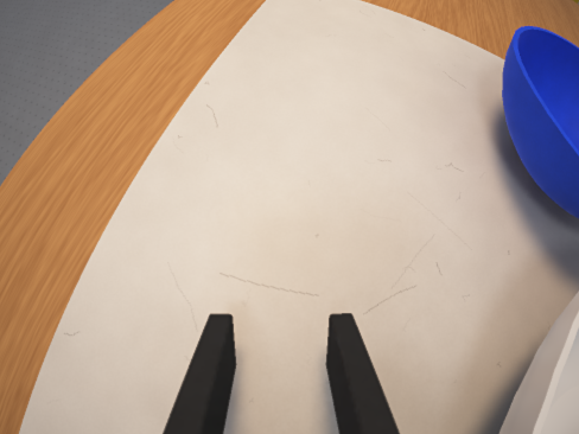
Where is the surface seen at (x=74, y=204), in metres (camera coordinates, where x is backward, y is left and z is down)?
(-0.127, 0.093, -0.005)

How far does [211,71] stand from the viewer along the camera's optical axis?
16.3 cm

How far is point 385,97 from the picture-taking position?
0.543 ft

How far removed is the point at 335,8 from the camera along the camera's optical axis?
200 millimetres

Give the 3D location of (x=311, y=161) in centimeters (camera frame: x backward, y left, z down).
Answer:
(-14.4, -0.9, -2.3)

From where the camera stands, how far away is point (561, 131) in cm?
10.2

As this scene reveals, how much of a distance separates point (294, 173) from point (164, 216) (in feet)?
0.183

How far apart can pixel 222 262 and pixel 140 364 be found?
0.048 meters

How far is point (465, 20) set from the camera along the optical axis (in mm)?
221

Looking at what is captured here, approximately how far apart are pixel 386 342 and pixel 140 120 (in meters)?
0.144

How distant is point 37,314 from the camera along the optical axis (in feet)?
0.347

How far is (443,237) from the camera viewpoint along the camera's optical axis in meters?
0.135

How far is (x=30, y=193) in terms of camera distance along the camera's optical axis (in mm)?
127

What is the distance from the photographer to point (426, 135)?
0.157m

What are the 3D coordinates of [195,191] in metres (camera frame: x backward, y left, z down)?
(-0.133, 0.038, -0.010)
